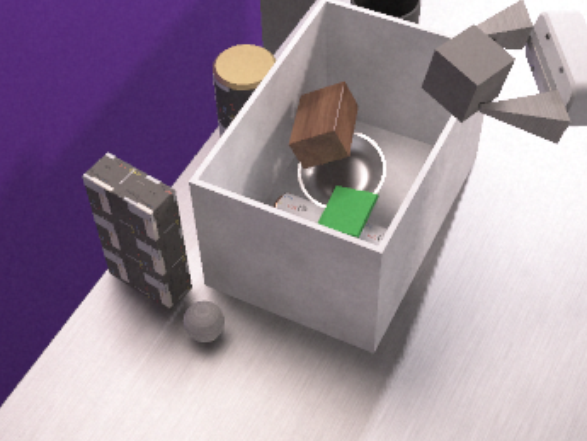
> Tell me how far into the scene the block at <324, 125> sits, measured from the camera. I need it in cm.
108cm
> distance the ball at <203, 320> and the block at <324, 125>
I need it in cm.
24cm
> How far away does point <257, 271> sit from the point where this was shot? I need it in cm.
104cm
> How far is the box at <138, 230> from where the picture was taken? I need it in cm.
100cm
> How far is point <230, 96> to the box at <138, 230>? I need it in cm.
23cm
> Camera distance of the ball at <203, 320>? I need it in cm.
103cm
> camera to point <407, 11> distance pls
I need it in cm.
128cm
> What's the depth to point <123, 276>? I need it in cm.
110cm
